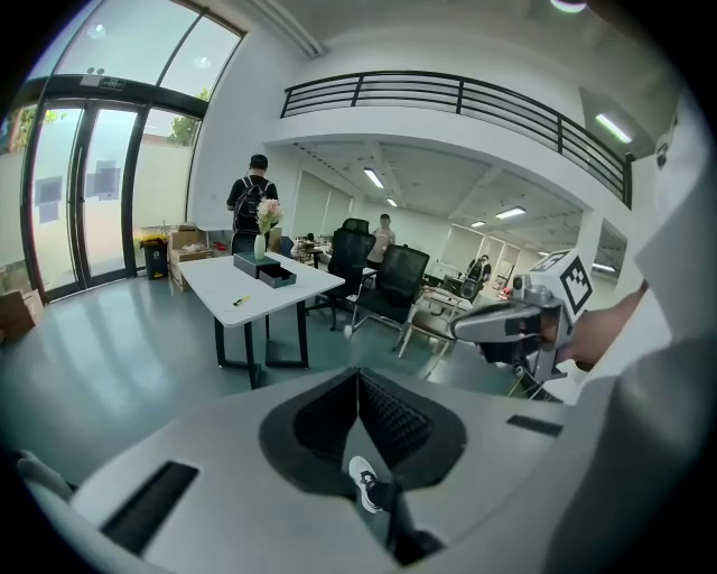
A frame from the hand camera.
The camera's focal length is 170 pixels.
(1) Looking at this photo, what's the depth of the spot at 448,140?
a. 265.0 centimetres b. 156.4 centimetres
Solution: b
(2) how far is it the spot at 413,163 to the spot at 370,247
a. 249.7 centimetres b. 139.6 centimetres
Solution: a
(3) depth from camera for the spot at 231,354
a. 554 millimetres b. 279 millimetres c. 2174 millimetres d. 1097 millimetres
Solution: d
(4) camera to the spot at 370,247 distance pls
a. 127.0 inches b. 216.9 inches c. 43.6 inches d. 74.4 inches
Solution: d
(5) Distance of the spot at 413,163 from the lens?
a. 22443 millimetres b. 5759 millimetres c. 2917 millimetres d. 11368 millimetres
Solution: c
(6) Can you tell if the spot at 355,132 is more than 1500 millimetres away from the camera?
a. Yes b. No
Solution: a
